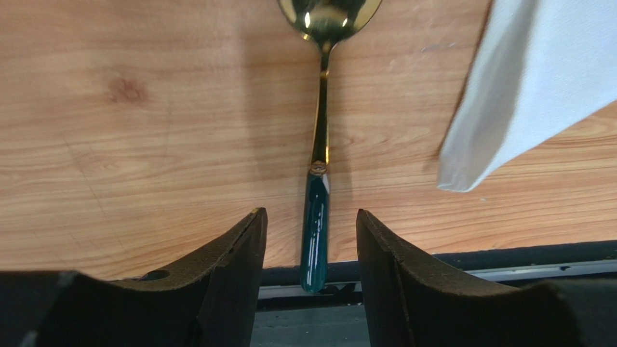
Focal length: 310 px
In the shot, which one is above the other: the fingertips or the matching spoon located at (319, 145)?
the matching spoon located at (319, 145)
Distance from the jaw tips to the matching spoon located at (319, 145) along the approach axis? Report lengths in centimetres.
2.2 cm
